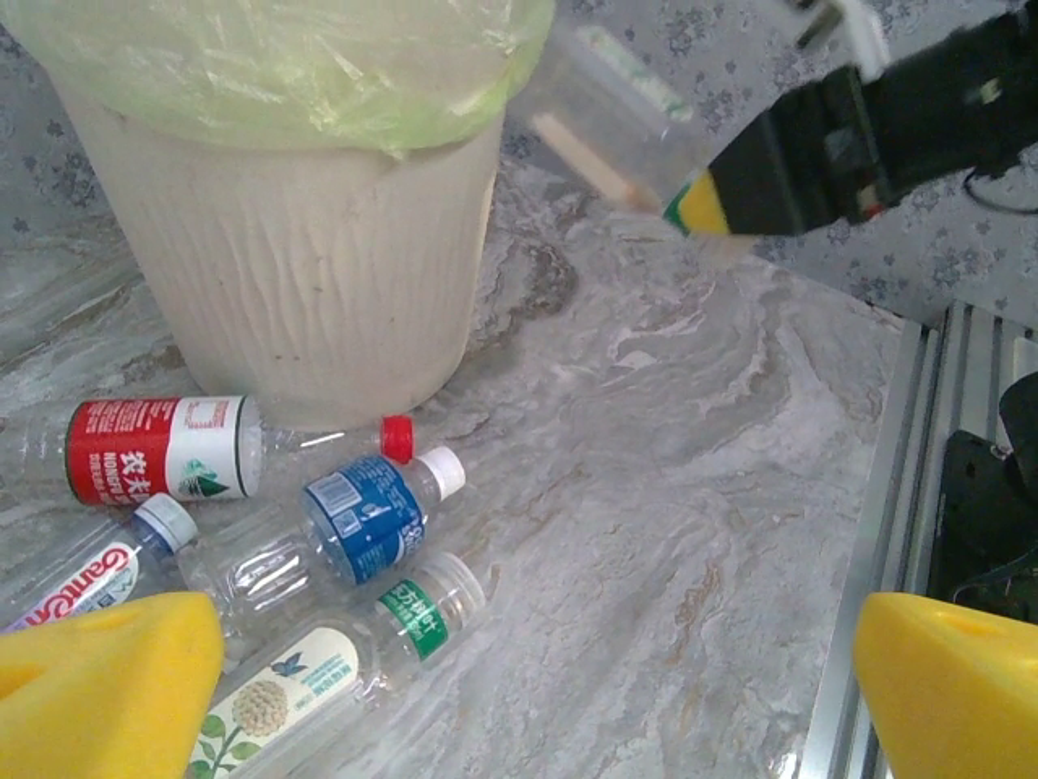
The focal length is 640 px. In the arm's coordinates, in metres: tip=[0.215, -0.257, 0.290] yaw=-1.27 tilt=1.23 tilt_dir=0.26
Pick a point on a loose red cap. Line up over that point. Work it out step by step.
Loose red cap: pixel (396, 435)
Spot straight below the gripper: below the image
Gap right in the image ≈ -0.064 m
Gap up in the image ≈ 0.222 m
Image right, in the arm's axes = (cos(yaw), sin(yaw)) = (cos(-1.27), sin(-1.27)) = (0.296, -0.955)
Image up, in the arm's axes = (-sin(yaw), cos(yaw)) = (0.955, 0.296)
Move = gap right × image right + gap up × image up = -0.064 × (0.296, -0.955) + 0.222 × (0.955, 0.296) = (0.193, 0.127) m
Target = tip + move = (0.215, -0.257) + (0.193, 0.127) = (0.408, -0.130) m
Distance to move = √(0.193² + 0.127²) = 0.231 m
Lined up before moving (within 0.02 m)? 0.231 ≥ 0.02, so no
